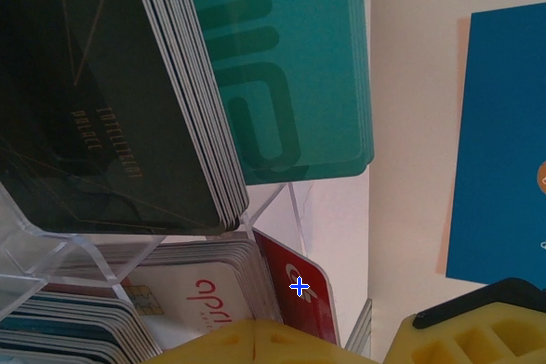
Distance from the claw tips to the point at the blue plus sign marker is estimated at 1.8 centimetres.
